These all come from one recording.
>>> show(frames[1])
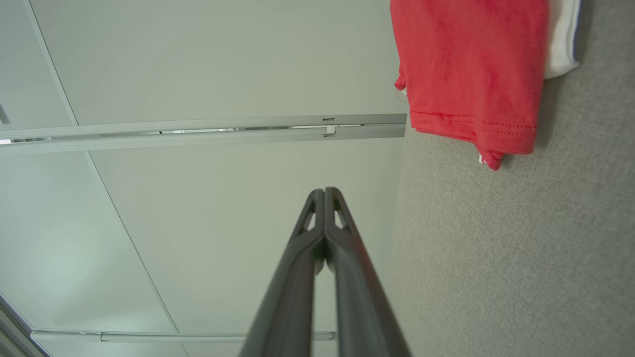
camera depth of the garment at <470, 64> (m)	0.154
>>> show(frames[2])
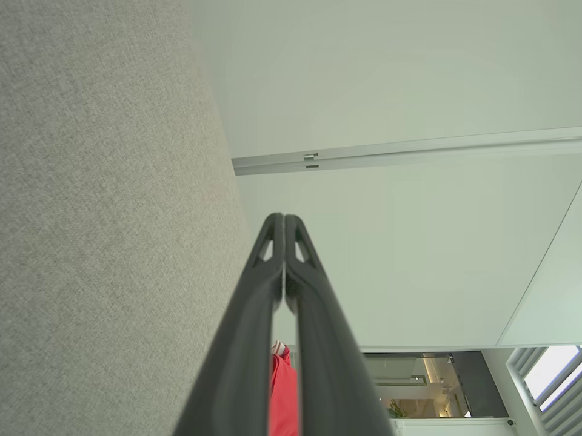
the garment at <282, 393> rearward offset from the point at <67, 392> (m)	0.398
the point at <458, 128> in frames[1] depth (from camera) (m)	0.181
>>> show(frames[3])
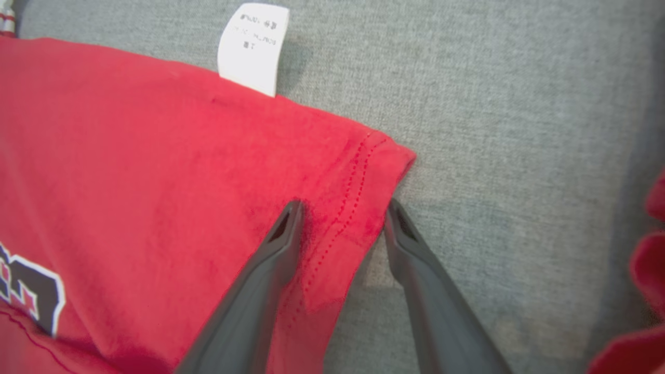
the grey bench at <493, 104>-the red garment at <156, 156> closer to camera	grey bench
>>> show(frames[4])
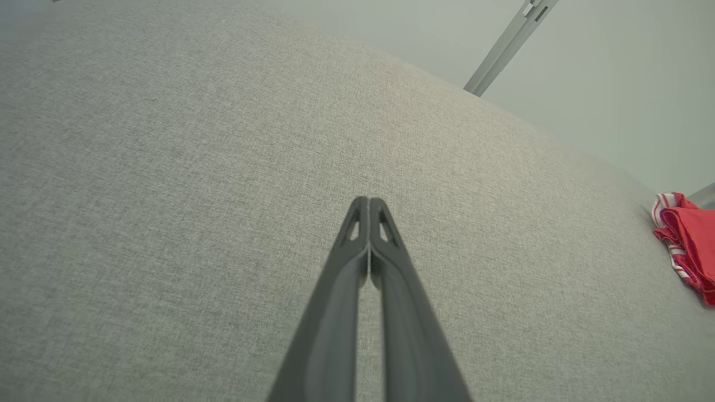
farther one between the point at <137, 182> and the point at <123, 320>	point at <137, 182>
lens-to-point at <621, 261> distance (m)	0.281
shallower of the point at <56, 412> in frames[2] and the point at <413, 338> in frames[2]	point at <56, 412> in frames[2]
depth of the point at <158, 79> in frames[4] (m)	0.204
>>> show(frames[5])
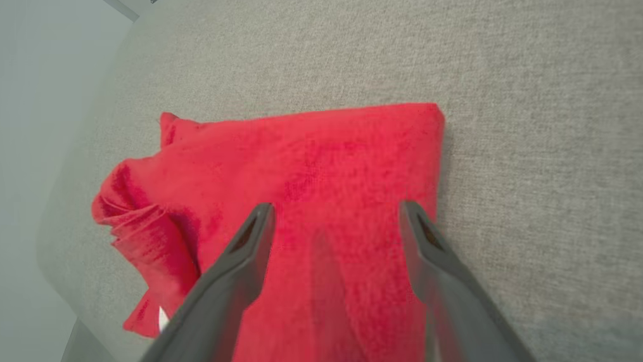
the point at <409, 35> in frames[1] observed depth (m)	0.198
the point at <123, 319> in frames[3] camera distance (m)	0.110
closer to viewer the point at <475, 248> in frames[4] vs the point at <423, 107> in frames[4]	point at <475, 248> in frames[4]
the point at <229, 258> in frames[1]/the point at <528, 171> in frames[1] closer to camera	point at <528, 171> in frames[1]
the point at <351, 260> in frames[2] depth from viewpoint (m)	0.978
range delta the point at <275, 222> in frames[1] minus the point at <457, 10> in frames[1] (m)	0.402
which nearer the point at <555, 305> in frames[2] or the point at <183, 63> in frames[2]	point at <183, 63> in frames[2]
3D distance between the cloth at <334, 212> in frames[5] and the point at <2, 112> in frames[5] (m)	0.796
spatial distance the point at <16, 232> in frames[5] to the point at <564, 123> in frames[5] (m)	0.850
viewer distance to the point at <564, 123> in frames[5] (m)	0.117
